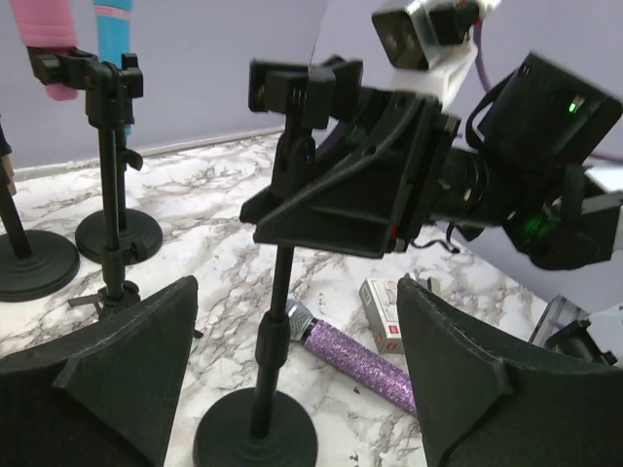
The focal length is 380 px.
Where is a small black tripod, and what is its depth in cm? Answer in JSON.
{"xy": [40, 262], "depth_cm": 45.8}
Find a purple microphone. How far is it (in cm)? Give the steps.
Position in the image: (327, 342)
Edge pixels: (343, 371), (360, 344)
Apparent size = sqrt((360 - 343)^2 + (371 - 344)^2) = 32 px
Real size: about 3.9 cm
Depth = focal length * real size / apparent size = 380 * 3.9 / 32 = 46.3 cm
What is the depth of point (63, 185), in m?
0.602
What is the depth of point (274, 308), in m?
0.265
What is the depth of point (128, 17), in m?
0.438
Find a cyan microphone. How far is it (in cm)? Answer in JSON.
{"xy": [113, 33], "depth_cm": 42.8}
